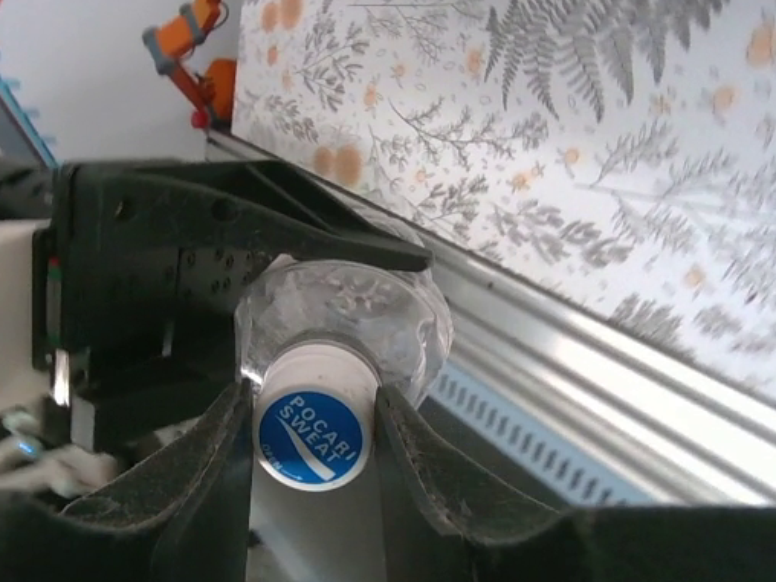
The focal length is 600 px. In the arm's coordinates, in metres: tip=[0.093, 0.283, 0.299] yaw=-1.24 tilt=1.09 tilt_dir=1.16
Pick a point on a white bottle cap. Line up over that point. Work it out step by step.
White bottle cap: pixel (315, 404)
Spot straight below the gripper: (771, 285)
Error right in the image ≈ 0.018 m, after correcting for the viewing angle (in raw pixels, the point is left of the landing spot)
Error up in the image ≈ 0.006 m, after correcting for the viewing angle (in raw pixels, the point is below the landing spot)
Image right, in the arm's axes = (cos(yaw), sin(yaw)) = (cos(-1.24), sin(-1.24)) = (0.325, -0.946)
Image up, in the arm's axes = (-sin(yaw), cos(yaw)) = (0.946, 0.325)
Move = error right × image right + error up × image up = 0.018 × (0.325, -0.946) + 0.006 × (0.946, 0.325) = (0.012, -0.015) m
Target = tip + move = (0.093, 0.283) + (0.012, -0.015) = (0.105, 0.268) m
Length of the move = √(0.012² + (-0.015)²) = 0.019 m
Lined up to begin with (within 0.02 m)? 0.019 < 0.02, so yes
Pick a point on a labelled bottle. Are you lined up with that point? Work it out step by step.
Labelled bottle: pixel (312, 442)
Spot straight below the gripper: (771, 285)
Error right in the image ≈ 0.037 m, after correcting for the viewing angle (in raw pixels, the point is left of the landing spot)
Error up in the image ≈ 0.009 m, after correcting for the viewing angle (in raw pixels, the point is below the landing spot)
Image right, in the arm's axes = (cos(yaw), sin(yaw)) = (cos(-1.24), sin(-1.24)) = (0.325, -0.946)
Image up, in the arm's axes = (-sin(yaw), cos(yaw)) = (0.946, 0.325)
Move = error right × image right + error up × image up = 0.037 × (0.325, -0.946) + 0.009 × (0.946, 0.325) = (0.021, -0.032) m
Target = tip + move = (0.093, 0.283) + (0.021, -0.032) = (0.114, 0.251) m
Length of the move = √(0.021² + (-0.032)²) = 0.038 m
Lined up (within 0.02 m)? 0.038 ≥ 0.02, so no
